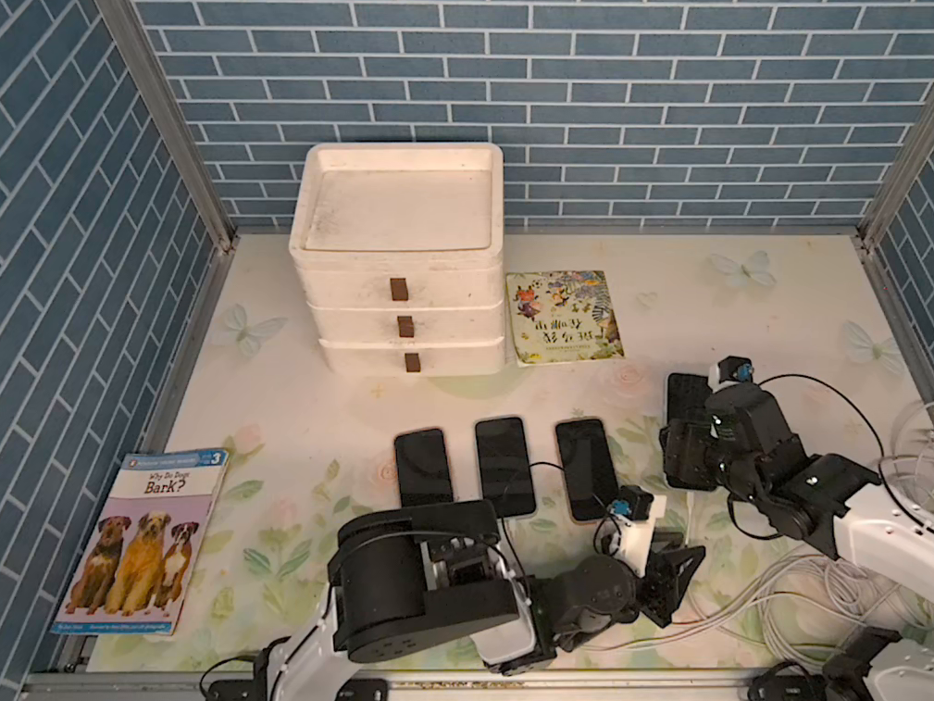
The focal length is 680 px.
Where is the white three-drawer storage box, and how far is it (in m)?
(397, 250), 0.864 m
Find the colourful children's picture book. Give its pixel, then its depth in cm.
(561, 316), 111.2 cm
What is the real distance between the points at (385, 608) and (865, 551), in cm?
38.8
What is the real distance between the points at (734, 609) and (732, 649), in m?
0.043
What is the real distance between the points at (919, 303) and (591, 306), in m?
0.551
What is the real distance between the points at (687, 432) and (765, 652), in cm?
27.7
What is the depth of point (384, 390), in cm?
101.8
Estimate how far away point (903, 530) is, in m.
0.542
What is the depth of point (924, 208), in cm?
113.0
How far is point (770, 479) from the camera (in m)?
0.643
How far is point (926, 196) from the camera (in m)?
1.126
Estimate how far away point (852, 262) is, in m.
1.210
